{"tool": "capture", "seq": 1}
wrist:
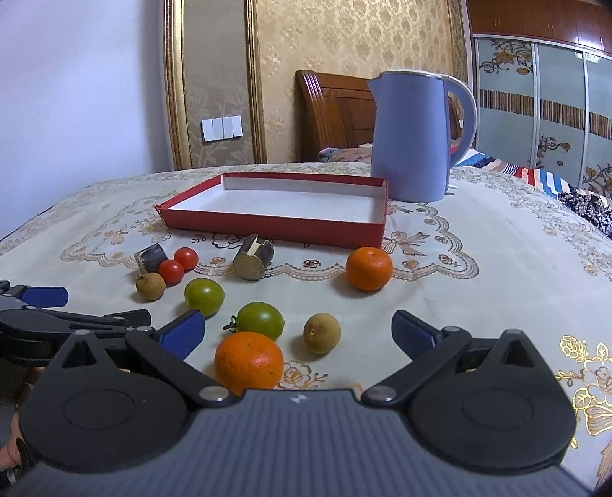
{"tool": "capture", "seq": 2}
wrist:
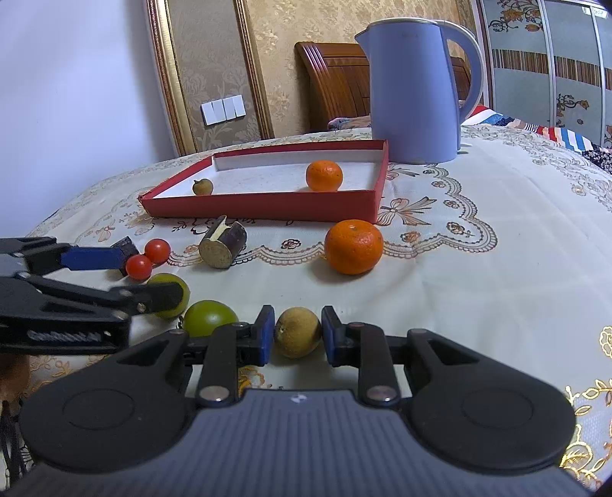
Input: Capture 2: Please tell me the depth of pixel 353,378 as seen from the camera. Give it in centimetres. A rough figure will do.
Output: 14 cm.
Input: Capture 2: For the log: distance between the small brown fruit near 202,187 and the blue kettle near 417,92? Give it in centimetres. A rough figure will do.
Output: About 35 cm, straight-line.
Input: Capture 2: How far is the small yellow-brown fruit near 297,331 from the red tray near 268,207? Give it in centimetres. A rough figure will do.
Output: Approximately 19 cm.
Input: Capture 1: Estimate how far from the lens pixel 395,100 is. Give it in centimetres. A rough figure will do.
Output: Estimated at 43 cm.
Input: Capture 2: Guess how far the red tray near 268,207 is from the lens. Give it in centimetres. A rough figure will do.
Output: Looks like 30 cm.
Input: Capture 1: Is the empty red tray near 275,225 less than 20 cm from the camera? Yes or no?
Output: No.
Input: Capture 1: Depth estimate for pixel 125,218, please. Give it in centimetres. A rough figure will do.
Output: It's 47 cm away.
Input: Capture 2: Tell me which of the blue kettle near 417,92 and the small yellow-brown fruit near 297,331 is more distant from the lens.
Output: The blue kettle lies farther out.
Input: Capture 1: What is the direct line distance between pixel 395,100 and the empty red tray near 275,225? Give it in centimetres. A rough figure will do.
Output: Approximately 31 cm.
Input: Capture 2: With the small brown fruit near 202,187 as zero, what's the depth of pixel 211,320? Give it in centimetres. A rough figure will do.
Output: Something like -24 cm.
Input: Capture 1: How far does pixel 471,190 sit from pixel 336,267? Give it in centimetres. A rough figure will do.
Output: Close to 42 cm.
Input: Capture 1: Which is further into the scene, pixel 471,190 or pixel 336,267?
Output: Pixel 471,190.
